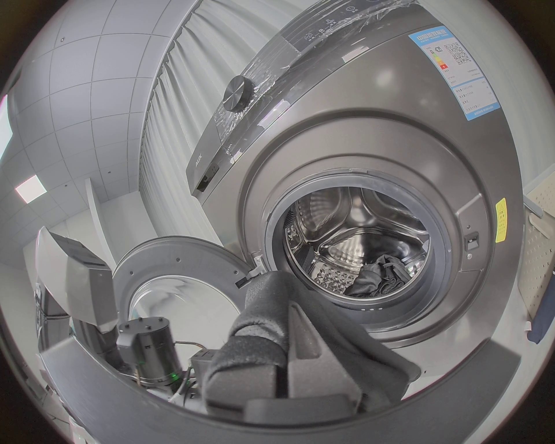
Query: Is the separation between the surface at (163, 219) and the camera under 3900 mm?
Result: yes
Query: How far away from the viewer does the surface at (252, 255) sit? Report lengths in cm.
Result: 36 cm
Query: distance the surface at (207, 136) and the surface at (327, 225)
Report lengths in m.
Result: 0.46 m
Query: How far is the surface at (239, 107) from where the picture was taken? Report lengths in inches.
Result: 7 in
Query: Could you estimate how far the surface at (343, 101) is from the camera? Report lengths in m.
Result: 0.13 m
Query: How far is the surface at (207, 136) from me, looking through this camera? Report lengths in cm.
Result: 27 cm
